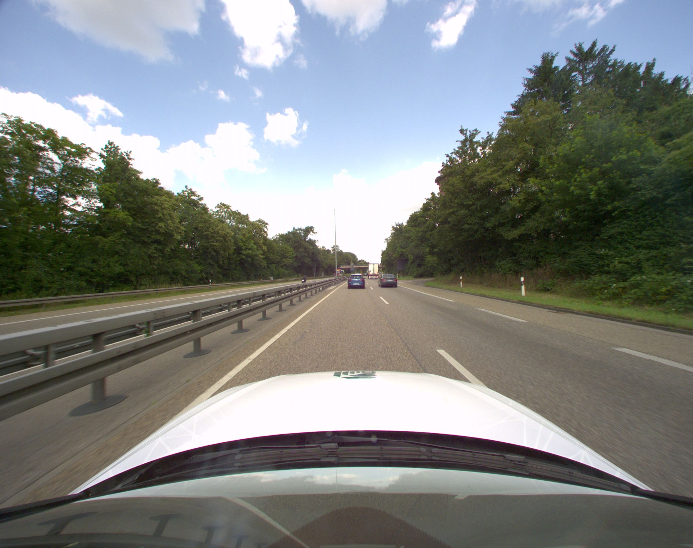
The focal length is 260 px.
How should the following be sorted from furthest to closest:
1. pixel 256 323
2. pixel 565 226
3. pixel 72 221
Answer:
pixel 72 221 > pixel 565 226 > pixel 256 323

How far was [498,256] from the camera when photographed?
2210 cm

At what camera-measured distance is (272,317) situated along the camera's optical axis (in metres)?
9.47

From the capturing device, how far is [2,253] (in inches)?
592

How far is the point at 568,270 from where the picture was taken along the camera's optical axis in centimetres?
1424

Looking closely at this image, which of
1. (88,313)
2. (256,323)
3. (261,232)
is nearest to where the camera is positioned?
(256,323)

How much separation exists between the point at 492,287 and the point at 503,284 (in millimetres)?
827

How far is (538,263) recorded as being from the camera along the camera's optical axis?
17.9 meters

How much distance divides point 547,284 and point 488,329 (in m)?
10.7

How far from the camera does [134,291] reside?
1992 centimetres

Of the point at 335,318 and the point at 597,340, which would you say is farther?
the point at 335,318

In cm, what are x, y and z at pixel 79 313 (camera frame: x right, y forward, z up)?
(-1421, 1356, -210)

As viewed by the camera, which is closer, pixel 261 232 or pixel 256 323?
pixel 256 323

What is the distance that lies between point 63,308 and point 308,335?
1772cm

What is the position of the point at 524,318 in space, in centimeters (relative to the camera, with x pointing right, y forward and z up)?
(568, 850, -150)

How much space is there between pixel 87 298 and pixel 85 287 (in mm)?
3303

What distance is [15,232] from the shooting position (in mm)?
14243

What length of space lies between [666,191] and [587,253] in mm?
3852

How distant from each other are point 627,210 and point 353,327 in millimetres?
13718

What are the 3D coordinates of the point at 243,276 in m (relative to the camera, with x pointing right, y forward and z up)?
(-18.89, 45.54, -0.69)

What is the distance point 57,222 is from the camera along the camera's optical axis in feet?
59.9

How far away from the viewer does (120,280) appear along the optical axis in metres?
21.9

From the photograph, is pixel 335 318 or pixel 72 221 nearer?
pixel 335 318
